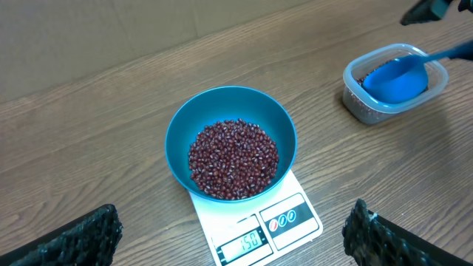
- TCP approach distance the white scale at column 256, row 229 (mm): 166
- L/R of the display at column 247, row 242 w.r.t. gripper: right
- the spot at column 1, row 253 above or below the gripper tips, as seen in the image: below
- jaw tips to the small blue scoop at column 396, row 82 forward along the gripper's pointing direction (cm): 29.7
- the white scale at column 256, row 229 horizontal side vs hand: right
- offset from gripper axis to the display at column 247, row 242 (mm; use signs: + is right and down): [14, 200]
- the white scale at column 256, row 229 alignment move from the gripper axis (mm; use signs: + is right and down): [27, 189]
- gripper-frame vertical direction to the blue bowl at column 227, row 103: down
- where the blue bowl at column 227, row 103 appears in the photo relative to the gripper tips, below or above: above
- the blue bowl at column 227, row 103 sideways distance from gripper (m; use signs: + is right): -0.015
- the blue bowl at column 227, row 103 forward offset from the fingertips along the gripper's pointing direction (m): 0.280
